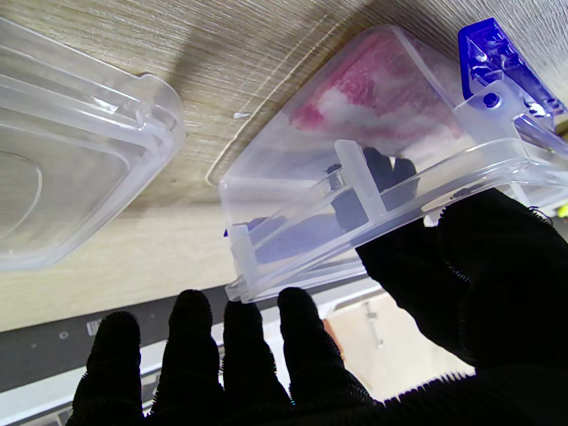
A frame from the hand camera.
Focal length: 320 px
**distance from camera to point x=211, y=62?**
Point x=211, y=62 has a depth from the camera of 10.7 centimeters.

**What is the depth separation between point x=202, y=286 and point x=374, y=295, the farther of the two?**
How much farther point x=374, y=295 is than point x=202, y=286 from the camera: 30.3 centimeters.

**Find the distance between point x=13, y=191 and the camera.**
In camera coordinates, point x=13, y=191 has a depth of 13.2 centimeters.

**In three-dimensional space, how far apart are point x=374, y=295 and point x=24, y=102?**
Going straight from point x=374, y=295 to point x=24, y=102 covers 76.9 centimeters.

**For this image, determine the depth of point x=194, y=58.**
In camera coordinates, point x=194, y=58 has a depth of 10.3 centimeters.

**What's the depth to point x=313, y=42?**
Point x=313, y=42 lies at roughly 11.5 centimeters from the camera.

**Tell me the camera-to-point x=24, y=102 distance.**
Measured from the camera, point x=24, y=102 is 9.5 centimeters away.

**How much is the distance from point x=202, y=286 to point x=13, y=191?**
Straight-line distance, point x=202, y=286 to point x=13, y=191: 35.3 centimeters.

